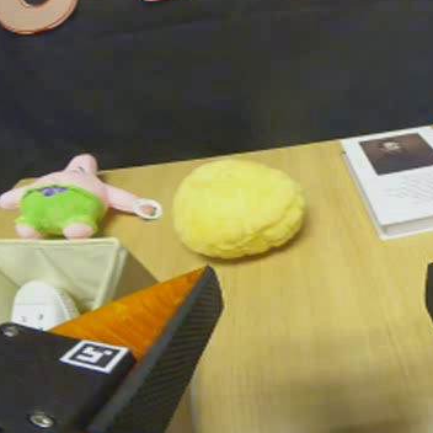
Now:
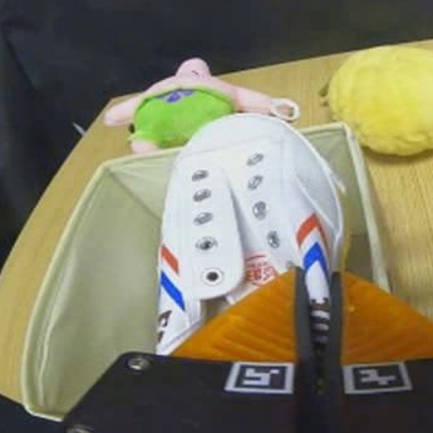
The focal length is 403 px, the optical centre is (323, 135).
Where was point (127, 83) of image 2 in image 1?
[42, 163]
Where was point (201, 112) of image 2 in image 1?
[69, 207]
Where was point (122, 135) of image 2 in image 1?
[11, 217]
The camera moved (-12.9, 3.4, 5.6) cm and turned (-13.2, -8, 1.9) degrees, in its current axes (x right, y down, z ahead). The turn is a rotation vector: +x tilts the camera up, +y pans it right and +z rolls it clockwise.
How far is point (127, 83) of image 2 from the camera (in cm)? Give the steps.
Match in image 1: (42, 163)
Lens distortion: too large to triangulate
Depth ~ 83.7 cm
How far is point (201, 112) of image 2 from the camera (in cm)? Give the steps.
Match in image 1: (69, 207)
Lens distortion: too large to triangulate
Depth ~ 47.1 cm
